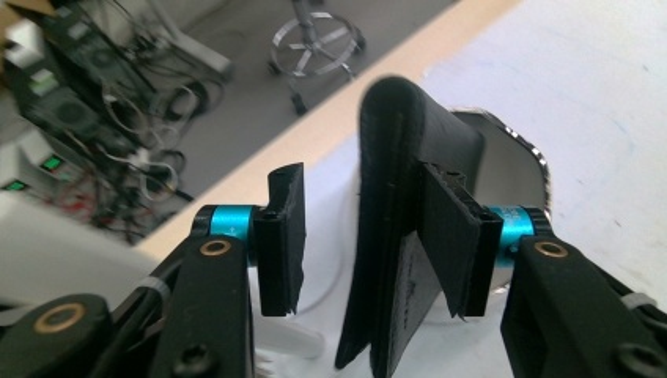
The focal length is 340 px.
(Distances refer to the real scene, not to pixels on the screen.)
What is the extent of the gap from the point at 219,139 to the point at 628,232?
1.272 m

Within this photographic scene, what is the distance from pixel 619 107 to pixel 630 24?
0.393ft

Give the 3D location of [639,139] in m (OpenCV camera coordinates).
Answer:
(0.277, -0.045, 0.308)

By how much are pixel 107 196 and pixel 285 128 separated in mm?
735

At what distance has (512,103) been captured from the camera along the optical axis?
35.4 cm

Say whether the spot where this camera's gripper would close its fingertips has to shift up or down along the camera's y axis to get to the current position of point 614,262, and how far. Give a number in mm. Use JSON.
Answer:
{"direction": "down", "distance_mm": 50}

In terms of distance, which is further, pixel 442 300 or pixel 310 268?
pixel 310 268

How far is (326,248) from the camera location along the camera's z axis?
1.005ft

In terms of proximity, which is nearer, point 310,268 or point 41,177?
point 310,268

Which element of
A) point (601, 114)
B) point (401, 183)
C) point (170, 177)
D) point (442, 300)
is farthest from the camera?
point (170, 177)

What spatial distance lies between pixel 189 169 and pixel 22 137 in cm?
72.3

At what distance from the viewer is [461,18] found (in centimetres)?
45.3

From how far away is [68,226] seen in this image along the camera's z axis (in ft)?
0.251

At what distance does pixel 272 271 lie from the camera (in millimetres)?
86

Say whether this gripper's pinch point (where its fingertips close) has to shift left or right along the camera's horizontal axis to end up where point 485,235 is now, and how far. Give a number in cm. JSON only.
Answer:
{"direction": "right", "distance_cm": 2.4}

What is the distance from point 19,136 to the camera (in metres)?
1.363

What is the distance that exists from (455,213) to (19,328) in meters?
0.087

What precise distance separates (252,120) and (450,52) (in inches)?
40.30

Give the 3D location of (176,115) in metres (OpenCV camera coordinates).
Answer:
(-0.660, -0.309, 1.432)

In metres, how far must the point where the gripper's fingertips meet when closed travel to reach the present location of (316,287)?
0.194

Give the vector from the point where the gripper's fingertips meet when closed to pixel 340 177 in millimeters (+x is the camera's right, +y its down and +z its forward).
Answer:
(-3, -20, 233)

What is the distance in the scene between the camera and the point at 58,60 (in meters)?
1.228

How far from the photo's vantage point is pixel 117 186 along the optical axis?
1317mm

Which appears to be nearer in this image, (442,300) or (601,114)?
(442,300)

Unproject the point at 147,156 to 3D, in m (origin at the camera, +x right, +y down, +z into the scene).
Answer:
(-0.739, -0.128, 1.345)

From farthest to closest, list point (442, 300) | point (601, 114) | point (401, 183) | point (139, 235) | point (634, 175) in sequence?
1. point (139, 235)
2. point (601, 114)
3. point (634, 175)
4. point (442, 300)
5. point (401, 183)

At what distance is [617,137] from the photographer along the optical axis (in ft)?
1.026
